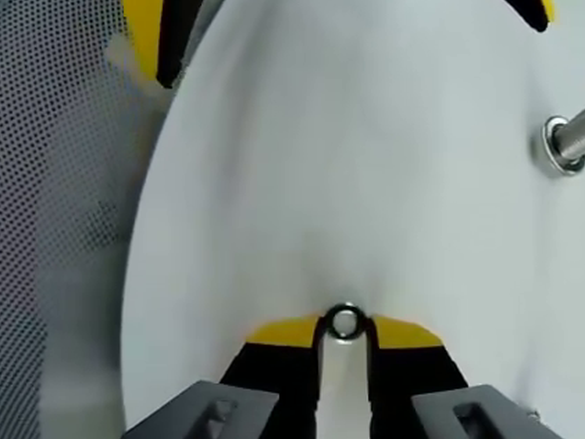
What distance separates the point at (502, 18) from the camera?
Answer:
5.5 in.
Give the pixel coordinates of a small washer. Answer NOT_FOUND if you can't see it.
Answer:
(348, 324)
